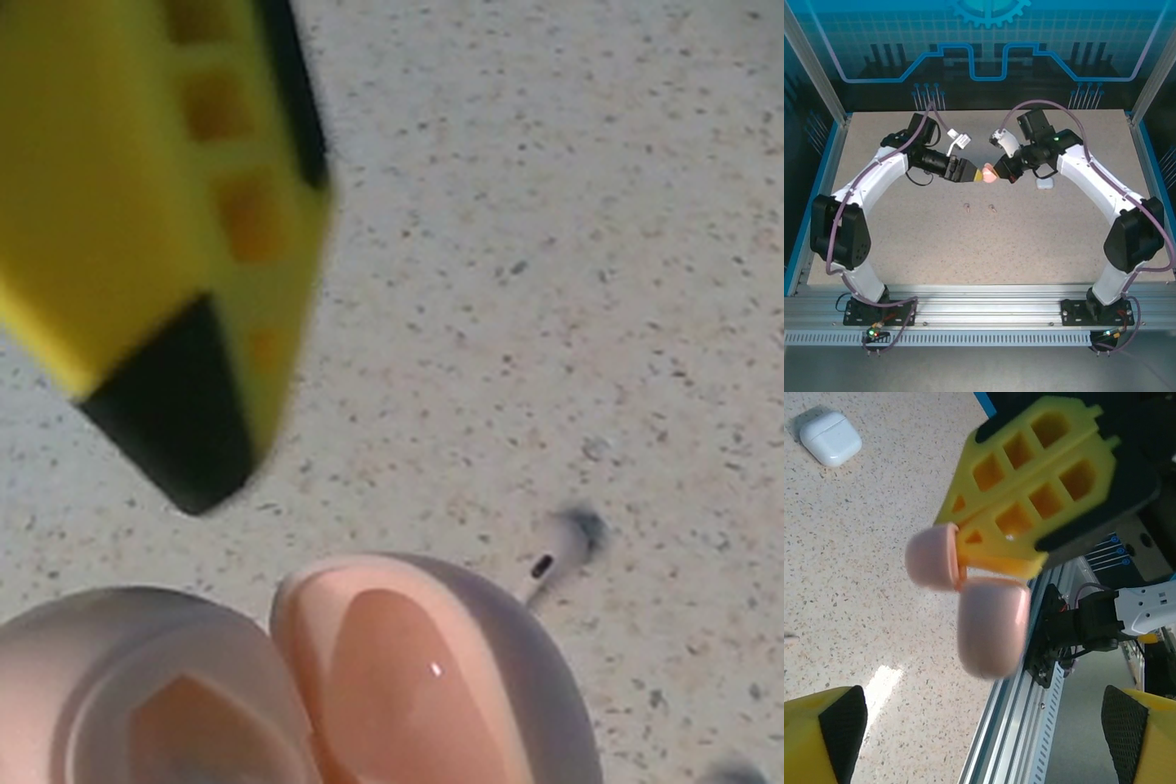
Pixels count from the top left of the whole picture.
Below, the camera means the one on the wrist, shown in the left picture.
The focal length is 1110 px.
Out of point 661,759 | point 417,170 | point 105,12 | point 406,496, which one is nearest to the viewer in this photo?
point 105,12

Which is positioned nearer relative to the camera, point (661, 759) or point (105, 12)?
point (105, 12)

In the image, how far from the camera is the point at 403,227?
14.33 inches

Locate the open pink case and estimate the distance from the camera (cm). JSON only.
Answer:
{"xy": [253, 765], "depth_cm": 8.0}

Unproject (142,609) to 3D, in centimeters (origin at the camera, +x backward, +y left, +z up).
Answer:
(-8.0, 1.7, -1.5)

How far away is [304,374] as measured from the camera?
0.360 m

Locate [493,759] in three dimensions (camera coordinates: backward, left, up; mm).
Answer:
(-79, -7, -27)

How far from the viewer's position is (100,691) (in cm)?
7.2

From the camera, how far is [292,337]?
129mm

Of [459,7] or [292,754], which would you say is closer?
[292,754]

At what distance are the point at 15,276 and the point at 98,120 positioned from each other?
21mm

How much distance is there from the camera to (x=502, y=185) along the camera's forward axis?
1.165 feet

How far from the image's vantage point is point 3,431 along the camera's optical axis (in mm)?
400

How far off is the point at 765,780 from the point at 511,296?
0.159 m

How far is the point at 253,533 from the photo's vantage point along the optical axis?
0.349 metres

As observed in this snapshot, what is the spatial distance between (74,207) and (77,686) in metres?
0.066

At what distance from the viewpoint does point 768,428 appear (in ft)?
0.972

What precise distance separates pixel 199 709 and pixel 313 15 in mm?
363
